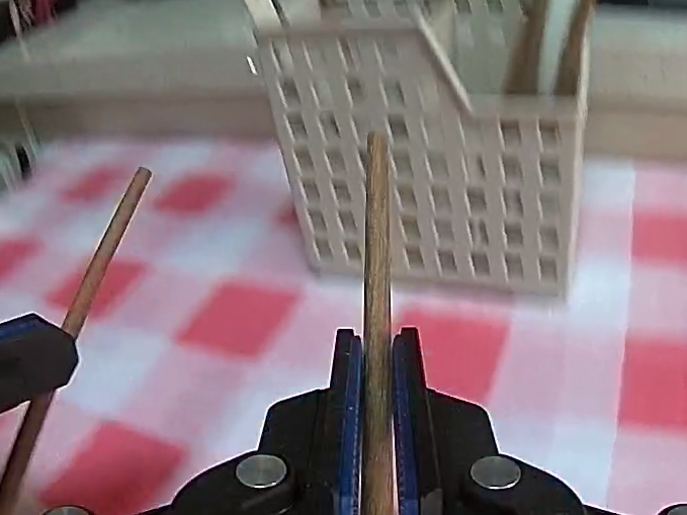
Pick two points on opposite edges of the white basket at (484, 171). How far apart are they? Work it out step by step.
Real span ≈ 14.2 cm
Edge pixels: (277, 135), (582, 144)
Apparent span = sqrt((582 - 277)^2 + (144 - 135)^2) = 305 px
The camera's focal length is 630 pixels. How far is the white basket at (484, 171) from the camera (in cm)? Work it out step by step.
Depth = focal length * real span / apparent span = 630 * 14.2 / 305 = 29.3 cm
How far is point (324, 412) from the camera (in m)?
0.094
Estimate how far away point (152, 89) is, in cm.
49.9
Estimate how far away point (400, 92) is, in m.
0.268
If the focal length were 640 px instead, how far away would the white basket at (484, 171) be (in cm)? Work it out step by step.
Depth = focal length * real span / apparent span = 640 * 14.2 / 305 = 29.8 cm
